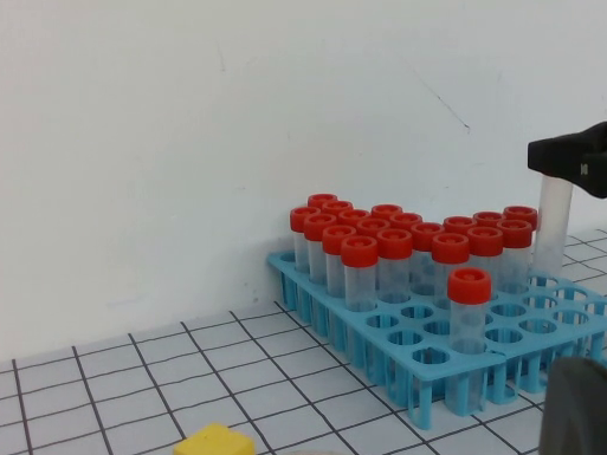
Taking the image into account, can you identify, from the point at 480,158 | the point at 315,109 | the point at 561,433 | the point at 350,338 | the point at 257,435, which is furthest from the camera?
the point at 480,158

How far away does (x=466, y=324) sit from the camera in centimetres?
50.2

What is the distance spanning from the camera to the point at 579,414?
9.3 centimetres

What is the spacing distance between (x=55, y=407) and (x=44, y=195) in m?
0.167

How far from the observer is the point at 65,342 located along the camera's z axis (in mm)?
636

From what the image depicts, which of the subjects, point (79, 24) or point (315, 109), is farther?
point (315, 109)

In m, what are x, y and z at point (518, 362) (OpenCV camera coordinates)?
(0.156, 0.098, 0.519)

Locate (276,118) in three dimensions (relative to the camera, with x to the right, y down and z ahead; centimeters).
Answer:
(-2.5, -9.9, 65.2)

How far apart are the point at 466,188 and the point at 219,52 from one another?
313mm

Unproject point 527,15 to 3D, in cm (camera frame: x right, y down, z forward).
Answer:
(22.9, -21.7, 73.2)

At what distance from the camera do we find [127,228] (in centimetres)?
62.6

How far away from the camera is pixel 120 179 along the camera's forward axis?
2.003ft

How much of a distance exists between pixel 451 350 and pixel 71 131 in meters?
0.341

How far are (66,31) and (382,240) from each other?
29.1cm

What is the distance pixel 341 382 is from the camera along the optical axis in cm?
56.8

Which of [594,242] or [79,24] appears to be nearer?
[79,24]

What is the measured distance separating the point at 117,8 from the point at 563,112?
0.492 metres

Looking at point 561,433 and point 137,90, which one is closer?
point 561,433

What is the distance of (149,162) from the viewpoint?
0.617m

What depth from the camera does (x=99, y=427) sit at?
0.522 metres

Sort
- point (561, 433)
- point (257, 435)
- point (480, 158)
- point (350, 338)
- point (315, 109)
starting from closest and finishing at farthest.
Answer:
point (561, 433) → point (257, 435) → point (350, 338) → point (315, 109) → point (480, 158)

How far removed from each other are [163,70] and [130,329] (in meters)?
0.233

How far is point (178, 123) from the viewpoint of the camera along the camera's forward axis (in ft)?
2.021
